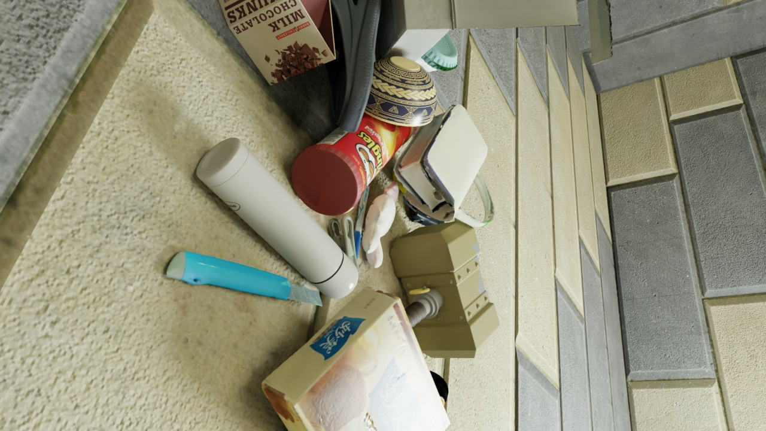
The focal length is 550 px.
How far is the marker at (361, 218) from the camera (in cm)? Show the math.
Edges: (369, 185), (357, 260)
True size parallel to the image plane ≈ 10.2 cm
Size in pixels = √((369 − 357)² + (260 − 185)²) = 76 px
Depth = focal length × true size / size in pixels = 550 × 10.2 / 76 = 73.8 cm
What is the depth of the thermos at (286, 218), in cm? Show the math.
Edges: (209, 150), (351, 291)
True size parallel to the image plane ≈ 21.2 cm
Size in pixels = √((351 − 209)² + (291 − 150)²) = 200 px
Depth = focal length × true size / size in pixels = 550 × 21.2 / 200 = 58.3 cm
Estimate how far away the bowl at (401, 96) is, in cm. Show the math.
Edges: (368, 98), (437, 97)
True size parallel to the image plane ≈ 9.0 cm
Size in pixels = √((437 − 368)² + (98 − 97)²) = 69 px
Depth = focal length × true size / size in pixels = 550 × 9.0 / 69 = 71.7 cm
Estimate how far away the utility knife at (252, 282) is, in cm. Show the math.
Edges: (168, 263), (320, 297)
True size parallel to the image plane ≈ 15.7 cm
Size in pixels = √((320 − 168)² + (297 − 263)²) = 156 px
Depth = focal length × true size / size in pixels = 550 × 15.7 / 156 = 55.4 cm
